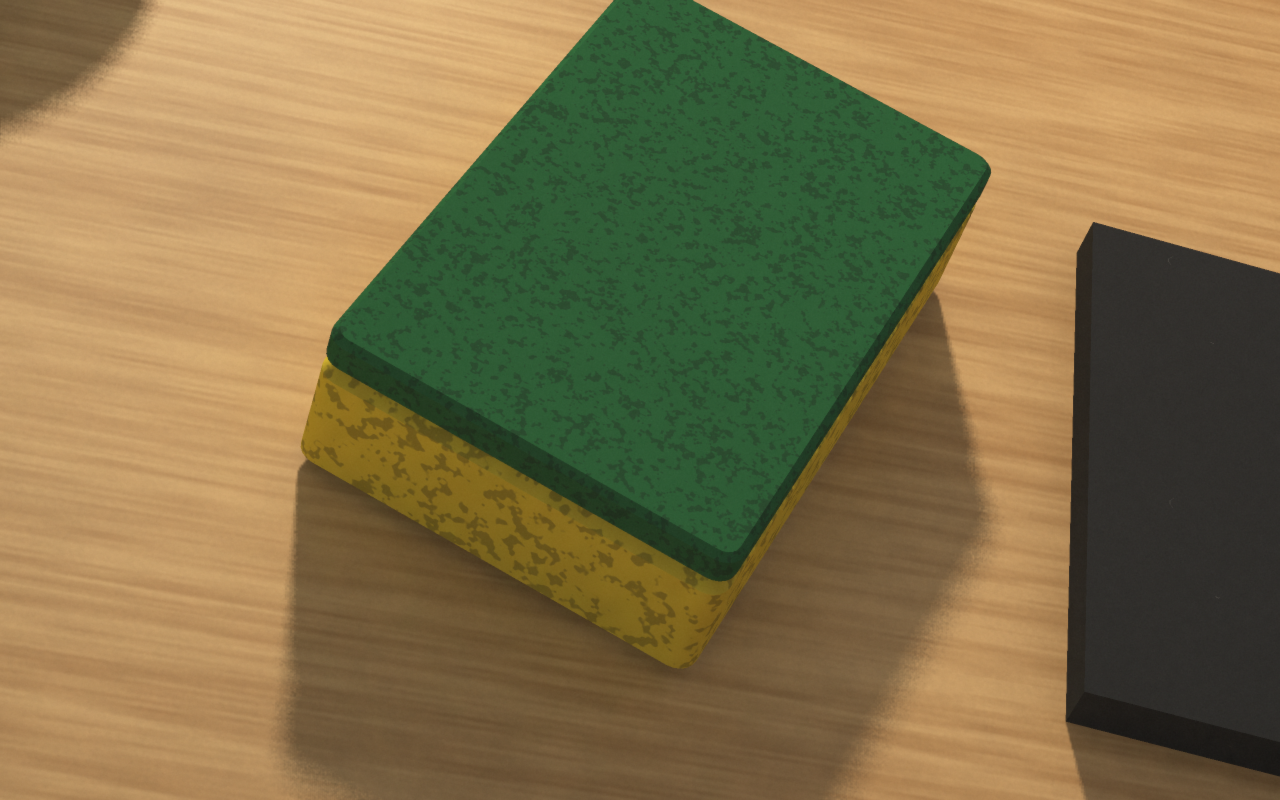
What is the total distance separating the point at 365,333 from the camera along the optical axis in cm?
40.2

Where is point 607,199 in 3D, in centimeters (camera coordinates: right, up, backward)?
(-0.5, 2.8, -43.0)

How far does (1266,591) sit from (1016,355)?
56 mm

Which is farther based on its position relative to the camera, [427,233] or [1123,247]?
[1123,247]

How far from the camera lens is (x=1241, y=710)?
1.393 ft

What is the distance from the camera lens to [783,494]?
0.40m

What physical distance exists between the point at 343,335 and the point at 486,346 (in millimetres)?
19

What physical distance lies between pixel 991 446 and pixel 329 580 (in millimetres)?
108

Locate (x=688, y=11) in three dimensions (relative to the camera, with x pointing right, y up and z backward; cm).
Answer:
(0.7, 5.9, -46.1)

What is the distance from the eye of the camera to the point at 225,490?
413mm

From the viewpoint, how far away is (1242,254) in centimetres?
49.9

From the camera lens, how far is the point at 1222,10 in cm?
54.1

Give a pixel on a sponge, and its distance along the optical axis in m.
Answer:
(644, 319), 0.417 m

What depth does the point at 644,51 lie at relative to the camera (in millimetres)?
453

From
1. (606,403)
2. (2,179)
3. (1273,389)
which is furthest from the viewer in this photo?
(1273,389)

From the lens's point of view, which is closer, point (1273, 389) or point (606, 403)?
point (606, 403)

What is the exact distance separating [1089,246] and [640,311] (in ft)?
0.32

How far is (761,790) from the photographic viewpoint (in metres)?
0.40
